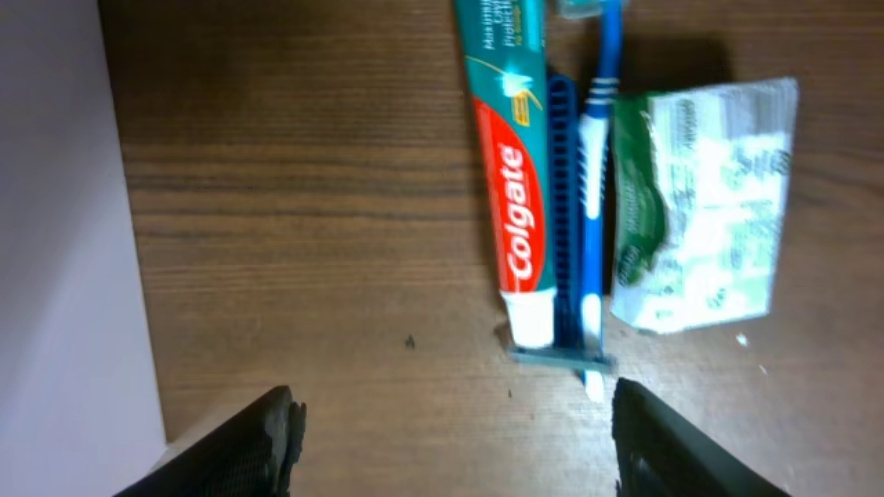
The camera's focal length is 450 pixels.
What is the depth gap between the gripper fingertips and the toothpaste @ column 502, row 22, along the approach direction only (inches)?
3.9 inches

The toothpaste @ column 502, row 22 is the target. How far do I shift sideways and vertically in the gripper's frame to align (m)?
0.021 metres to the right, then 0.078 metres up

